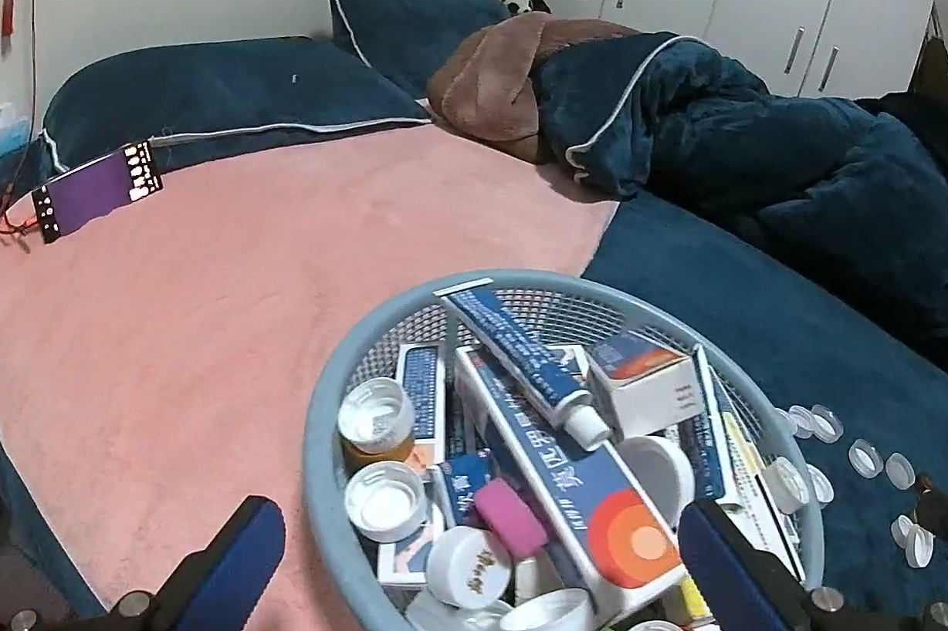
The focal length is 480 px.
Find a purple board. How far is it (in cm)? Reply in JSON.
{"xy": [99, 192], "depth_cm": 35.4}
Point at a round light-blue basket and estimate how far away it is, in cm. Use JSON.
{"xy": [326, 438], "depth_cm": 17.0}
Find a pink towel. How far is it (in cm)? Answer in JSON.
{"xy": [218, 332], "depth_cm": 30.4}
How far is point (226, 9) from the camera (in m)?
0.602
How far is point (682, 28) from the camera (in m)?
1.288
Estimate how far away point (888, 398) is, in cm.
43.5
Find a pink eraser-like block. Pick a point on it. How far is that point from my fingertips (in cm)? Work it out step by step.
Where the fingertips would meet: at (485, 491), depth ≈ 13.1 cm
Pink eraser-like block: at (510, 528), depth ≈ 14.8 cm
Forward = object depth - fingertip depth = 14.8 - 13.1 = 1.7 cm
Right of the fingertips ≈ 0.8 cm
Down from the fingertips ≈ 1.8 cm
Distance = √(forward² + right² + down²) = √(1.7² + 0.8² + 1.8²) = 2.6 cm
